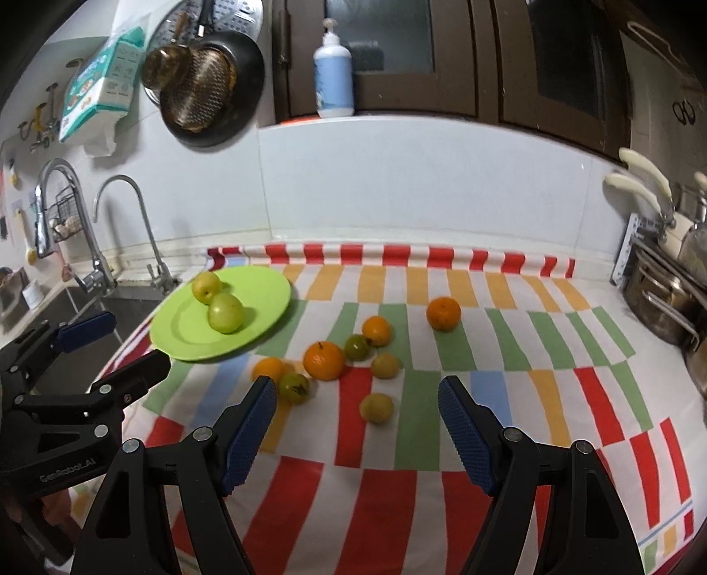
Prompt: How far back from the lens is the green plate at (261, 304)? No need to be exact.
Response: The camera is 0.37 meters from the green plate at (261, 304).

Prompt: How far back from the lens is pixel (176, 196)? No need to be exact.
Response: The camera is 0.44 meters from pixel (176, 196).

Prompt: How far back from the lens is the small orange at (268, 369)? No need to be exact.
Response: The camera is 0.24 meters from the small orange at (268, 369).

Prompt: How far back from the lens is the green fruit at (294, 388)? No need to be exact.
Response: The camera is 0.23 meters from the green fruit at (294, 388).

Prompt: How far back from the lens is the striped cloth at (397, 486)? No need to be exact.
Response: The camera is 0.17 meters from the striped cloth at (397, 486).

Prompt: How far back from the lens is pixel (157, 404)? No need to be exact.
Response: The camera is 0.23 meters from pixel (157, 404).

